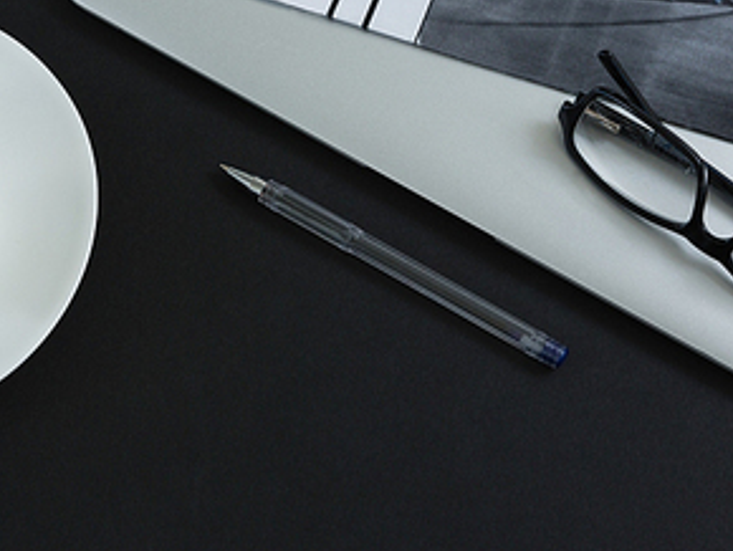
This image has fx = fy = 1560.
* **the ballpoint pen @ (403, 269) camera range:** 57 cm
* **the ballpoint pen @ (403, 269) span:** 14 cm
